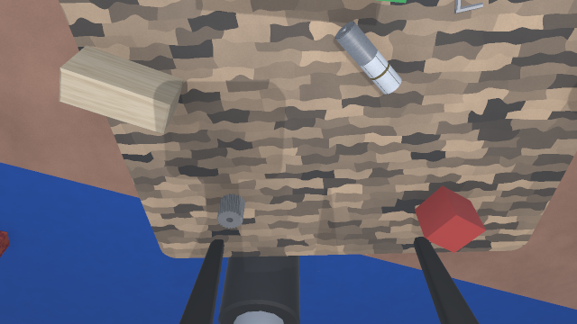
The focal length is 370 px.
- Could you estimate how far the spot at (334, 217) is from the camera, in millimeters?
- Around 328 millimeters.
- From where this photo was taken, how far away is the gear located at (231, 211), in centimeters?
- That's 29.7 centimeters.
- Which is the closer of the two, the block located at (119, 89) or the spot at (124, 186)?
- The closer one is the block located at (119, 89).
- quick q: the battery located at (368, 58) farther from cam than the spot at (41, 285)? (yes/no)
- No
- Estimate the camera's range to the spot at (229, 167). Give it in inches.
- I'd say 11.6 inches.
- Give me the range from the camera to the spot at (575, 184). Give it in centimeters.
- The camera is 30.4 centimeters from the spot at (575, 184).
